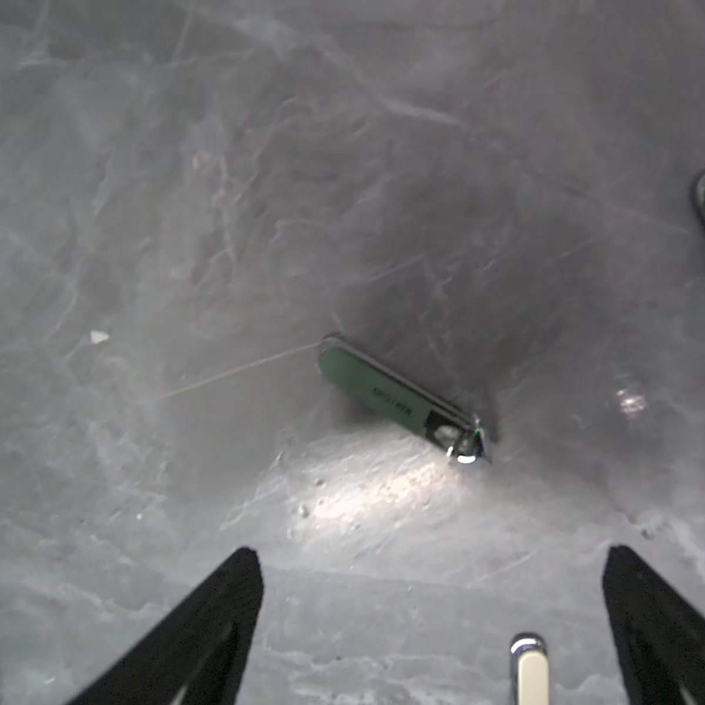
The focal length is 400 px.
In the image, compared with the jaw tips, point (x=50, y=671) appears lower.
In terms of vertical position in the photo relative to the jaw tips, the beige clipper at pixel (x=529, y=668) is further down.
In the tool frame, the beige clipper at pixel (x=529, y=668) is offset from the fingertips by 2 inches right, 3 inches down and 1 inch forward.
